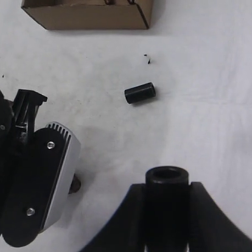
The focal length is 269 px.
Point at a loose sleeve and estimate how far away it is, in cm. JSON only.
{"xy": [140, 92], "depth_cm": 31.1}
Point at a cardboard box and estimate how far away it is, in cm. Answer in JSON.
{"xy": [88, 13], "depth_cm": 32.4}
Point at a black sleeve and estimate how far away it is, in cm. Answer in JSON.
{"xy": [167, 219], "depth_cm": 10.1}
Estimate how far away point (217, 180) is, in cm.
29.1
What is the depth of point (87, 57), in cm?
35.3
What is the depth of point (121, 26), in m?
0.34
